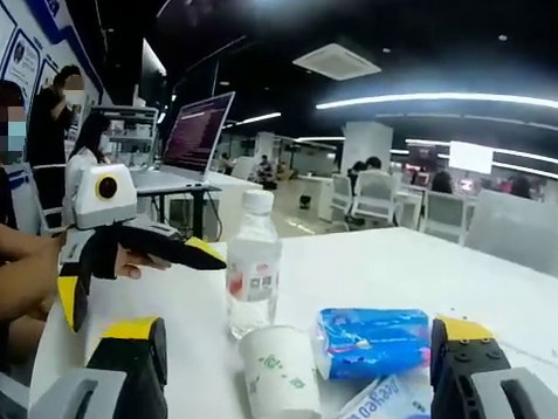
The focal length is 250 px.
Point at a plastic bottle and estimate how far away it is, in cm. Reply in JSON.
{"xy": [254, 248], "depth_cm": 24.1}
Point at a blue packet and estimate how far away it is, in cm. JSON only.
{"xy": [363, 342], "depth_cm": 21.6}
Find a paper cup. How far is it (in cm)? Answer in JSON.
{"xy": [275, 352], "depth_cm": 17.9}
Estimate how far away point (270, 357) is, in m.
0.176
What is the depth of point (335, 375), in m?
0.183
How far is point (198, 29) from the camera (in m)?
0.553
